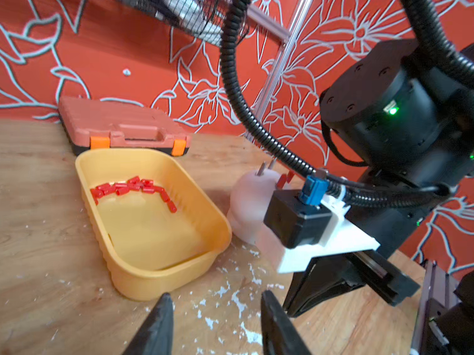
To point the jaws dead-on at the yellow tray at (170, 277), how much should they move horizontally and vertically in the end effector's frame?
You'd move 47 millimeters to the left and 100 millimeters down.
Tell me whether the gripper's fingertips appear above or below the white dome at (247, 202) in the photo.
In the photo, the gripper's fingertips are below the white dome at (247, 202).
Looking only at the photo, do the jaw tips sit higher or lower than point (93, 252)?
The jaw tips are lower in the photo.
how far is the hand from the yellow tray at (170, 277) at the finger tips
Looks like 148 millimeters.
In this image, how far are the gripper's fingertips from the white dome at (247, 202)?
Something like 272 millimeters.
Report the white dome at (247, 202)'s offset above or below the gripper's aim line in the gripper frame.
The gripper's vertical error to the white dome at (247, 202), expressed in its own frame, is 103 millimeters down.
